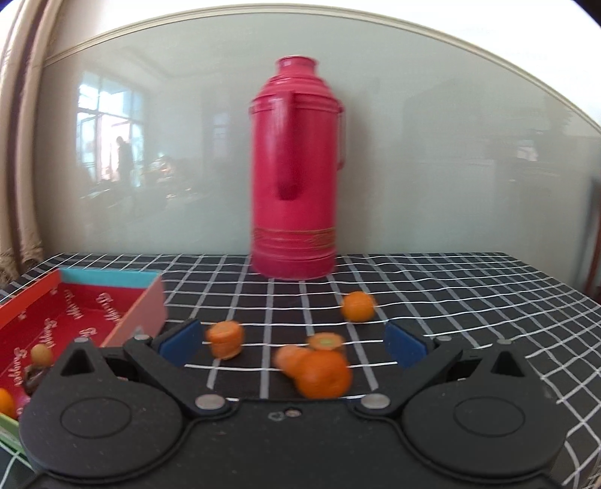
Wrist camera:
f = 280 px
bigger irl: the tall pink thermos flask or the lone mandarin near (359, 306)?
The tall pink thermos flask

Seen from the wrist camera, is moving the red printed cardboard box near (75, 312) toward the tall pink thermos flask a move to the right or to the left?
Right

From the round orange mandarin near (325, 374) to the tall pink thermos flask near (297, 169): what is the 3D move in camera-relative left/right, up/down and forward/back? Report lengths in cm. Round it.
Left: 2 cm, up: 20 cm, forward: 19 cm

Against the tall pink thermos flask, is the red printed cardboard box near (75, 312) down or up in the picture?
Down

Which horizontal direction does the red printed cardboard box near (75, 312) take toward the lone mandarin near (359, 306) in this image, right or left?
Right

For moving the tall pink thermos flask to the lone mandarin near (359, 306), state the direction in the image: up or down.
Down

